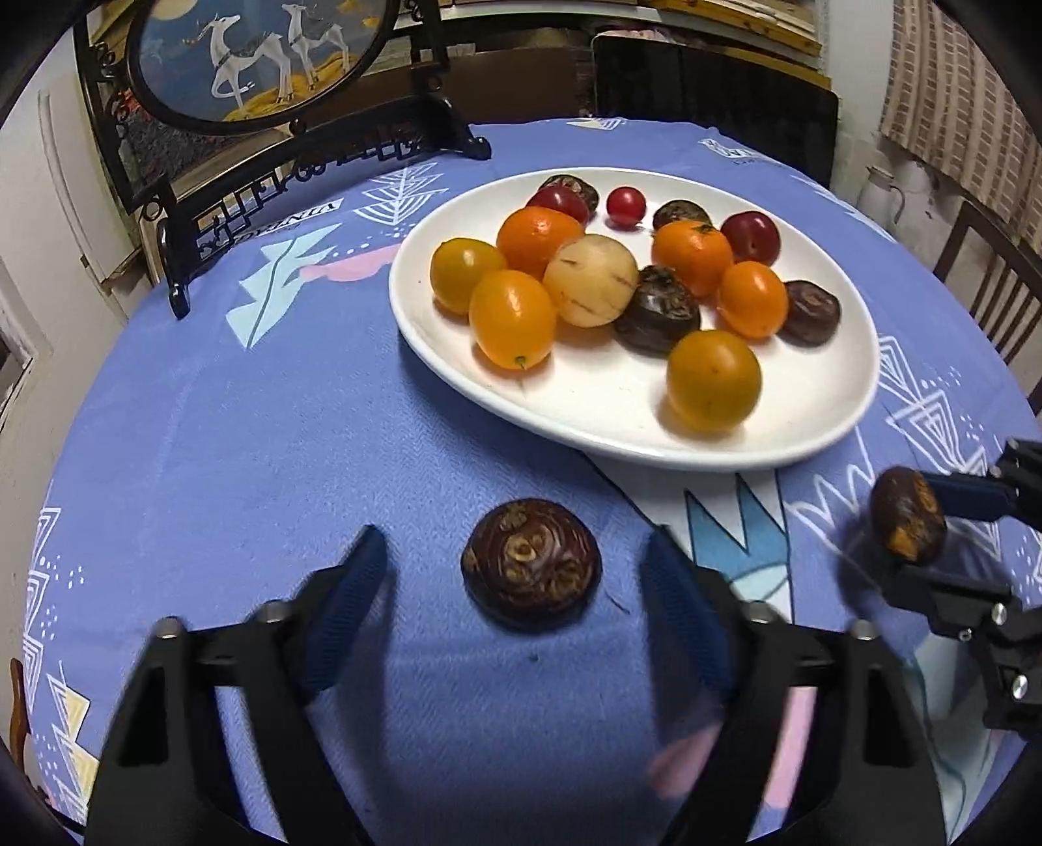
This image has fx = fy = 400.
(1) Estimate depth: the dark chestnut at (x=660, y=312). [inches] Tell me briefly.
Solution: Around 6.0 inches.
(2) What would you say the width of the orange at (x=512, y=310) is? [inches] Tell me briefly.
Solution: About 1.3 inches.
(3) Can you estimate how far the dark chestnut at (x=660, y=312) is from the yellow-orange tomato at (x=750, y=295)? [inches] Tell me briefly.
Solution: They're about 1.9 inches apart.
